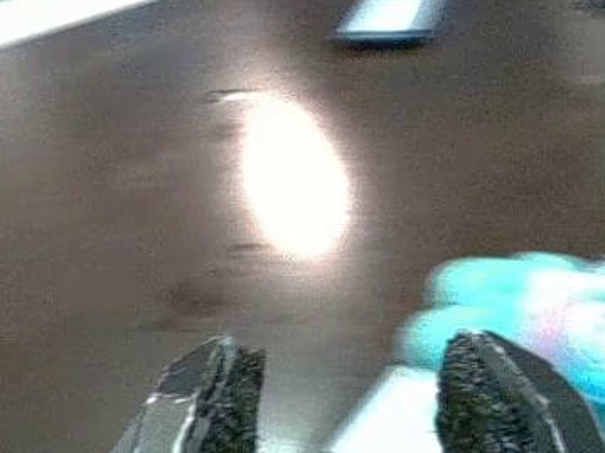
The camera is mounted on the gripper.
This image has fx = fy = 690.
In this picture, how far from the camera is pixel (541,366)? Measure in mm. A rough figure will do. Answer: 90
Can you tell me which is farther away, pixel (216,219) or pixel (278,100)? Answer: pixel (278,100)
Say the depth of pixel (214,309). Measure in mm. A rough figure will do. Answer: 318
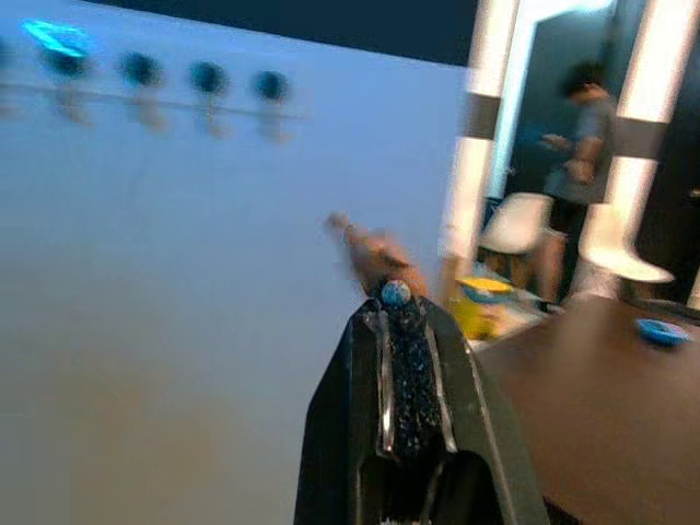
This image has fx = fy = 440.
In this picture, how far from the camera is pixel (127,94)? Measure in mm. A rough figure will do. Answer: 301
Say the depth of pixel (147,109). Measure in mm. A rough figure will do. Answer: 307
